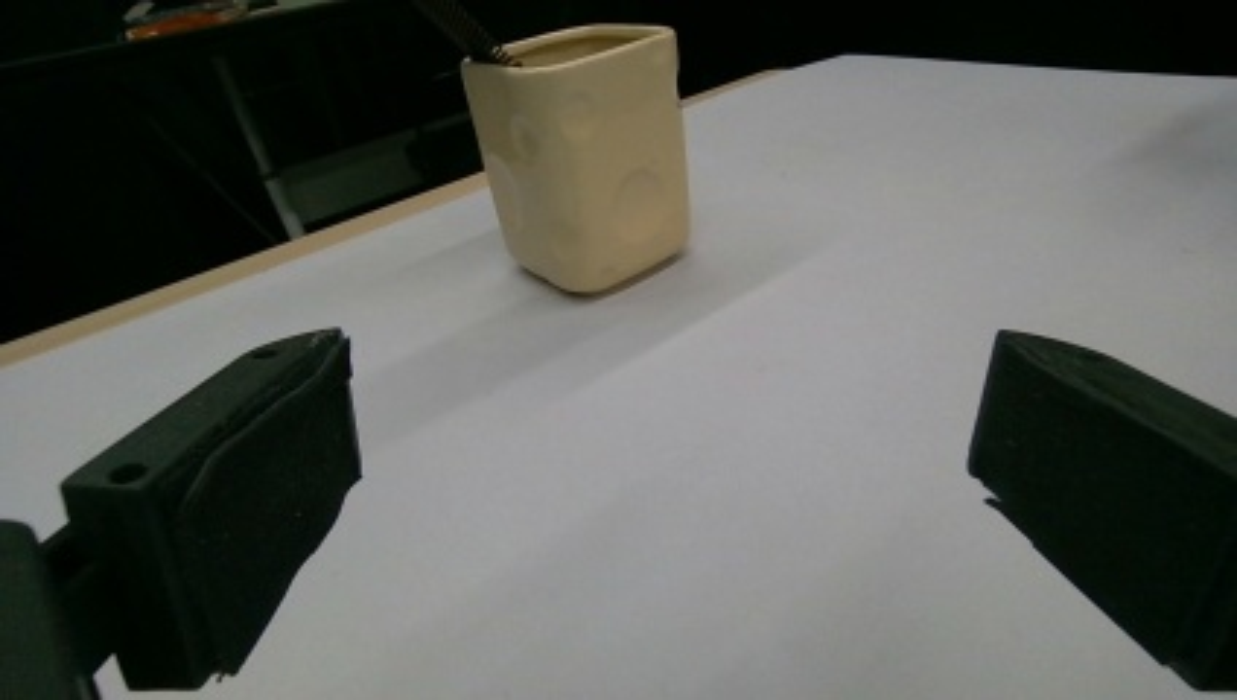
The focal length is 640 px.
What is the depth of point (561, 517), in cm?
20.4
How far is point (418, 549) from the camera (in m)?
0.201
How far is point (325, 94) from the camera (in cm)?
159.5
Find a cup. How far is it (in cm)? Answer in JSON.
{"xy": [579, 109], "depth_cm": 26.2}
